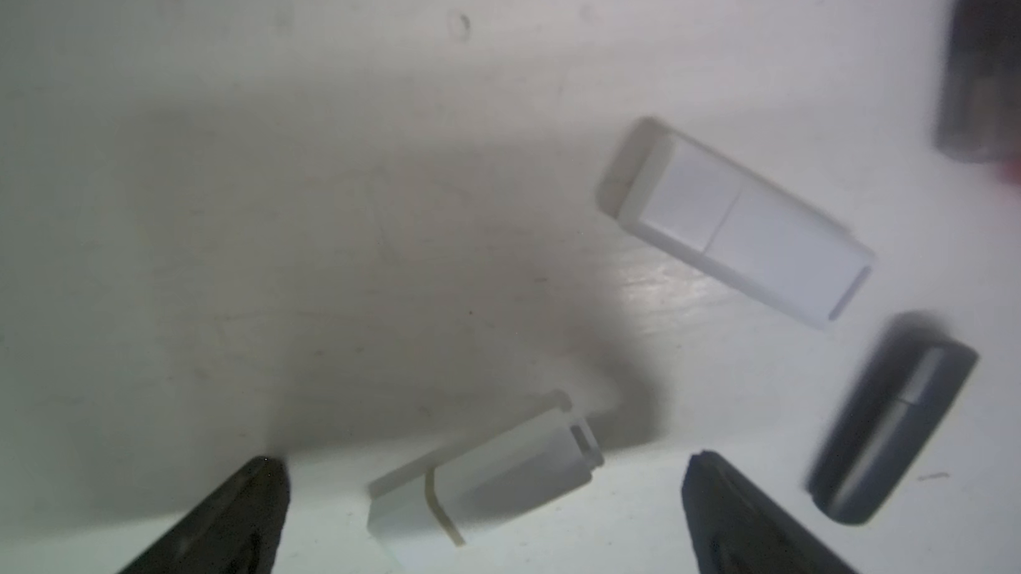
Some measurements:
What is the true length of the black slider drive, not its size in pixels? 53mm
